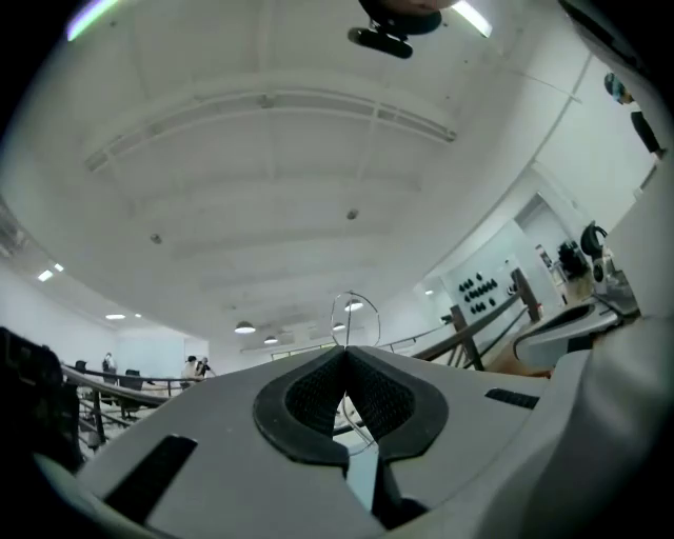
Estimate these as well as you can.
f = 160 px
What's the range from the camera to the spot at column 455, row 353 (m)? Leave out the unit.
2.32
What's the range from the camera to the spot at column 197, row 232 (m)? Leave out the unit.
2.39
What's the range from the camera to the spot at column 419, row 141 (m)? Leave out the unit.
2.05
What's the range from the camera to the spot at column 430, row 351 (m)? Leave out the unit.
0.83
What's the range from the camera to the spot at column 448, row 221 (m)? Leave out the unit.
2.41
